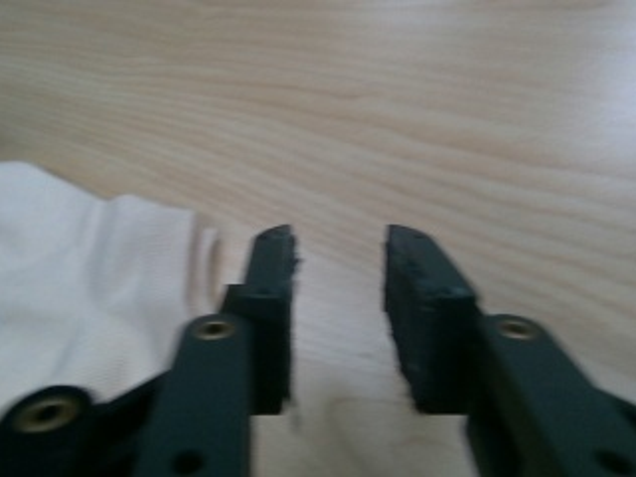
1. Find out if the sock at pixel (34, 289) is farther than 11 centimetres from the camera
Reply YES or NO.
YES.
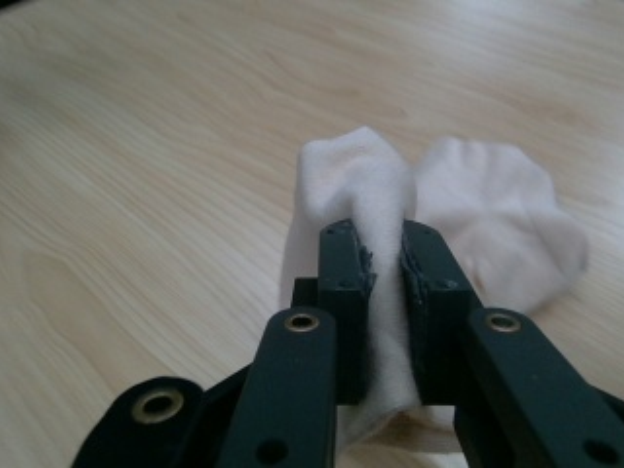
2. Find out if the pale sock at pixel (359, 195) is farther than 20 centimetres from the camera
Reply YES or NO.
NO.
